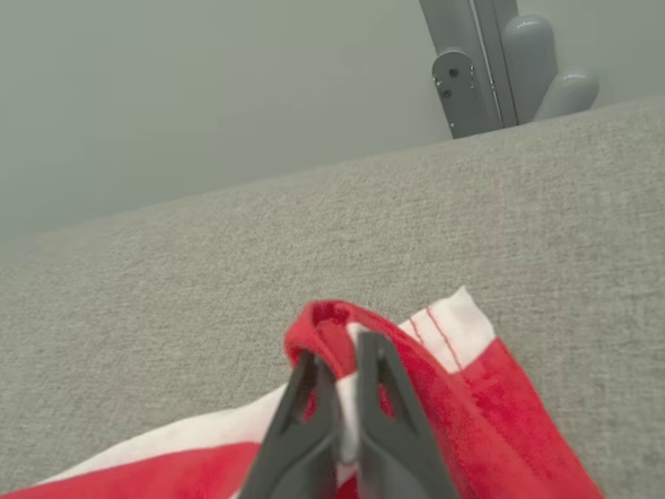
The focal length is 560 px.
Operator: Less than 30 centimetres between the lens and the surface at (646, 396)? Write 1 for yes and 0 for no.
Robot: 1
